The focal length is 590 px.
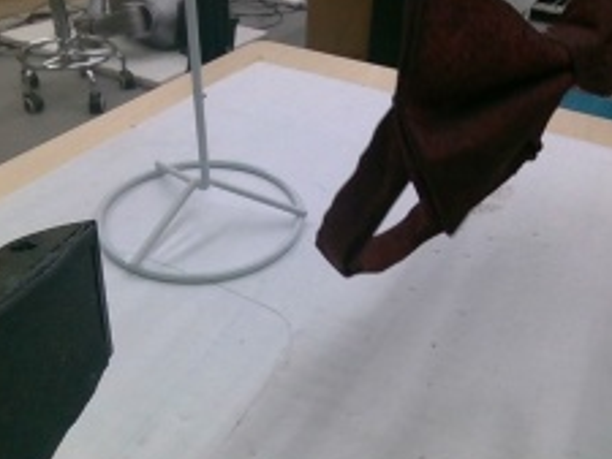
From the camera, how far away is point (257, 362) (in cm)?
30.1

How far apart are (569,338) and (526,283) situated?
0.150 feet

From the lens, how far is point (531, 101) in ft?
0.484

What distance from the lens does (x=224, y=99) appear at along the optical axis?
55.6 centimetres

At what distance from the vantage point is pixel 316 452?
0.261 m

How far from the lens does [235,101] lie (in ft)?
1.817

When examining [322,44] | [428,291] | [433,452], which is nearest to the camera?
[433,452]

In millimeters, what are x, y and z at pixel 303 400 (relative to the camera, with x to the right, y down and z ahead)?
(-1, 81, 283)

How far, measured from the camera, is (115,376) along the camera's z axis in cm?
29.1

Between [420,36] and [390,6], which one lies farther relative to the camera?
[390,6]

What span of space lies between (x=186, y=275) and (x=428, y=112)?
0.236 metres

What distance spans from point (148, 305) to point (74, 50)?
194.2 cm

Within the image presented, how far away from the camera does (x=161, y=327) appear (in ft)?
1.046

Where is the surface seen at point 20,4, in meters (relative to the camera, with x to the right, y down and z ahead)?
(-1.254, -0.995, 2.591)

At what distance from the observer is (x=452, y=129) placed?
141 millimetres

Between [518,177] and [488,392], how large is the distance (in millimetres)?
225

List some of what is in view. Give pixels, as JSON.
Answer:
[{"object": "white wire stand", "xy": [202, 221]}, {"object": "bow tie", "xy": [474, 93]}]

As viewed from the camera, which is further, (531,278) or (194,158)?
(194,158)
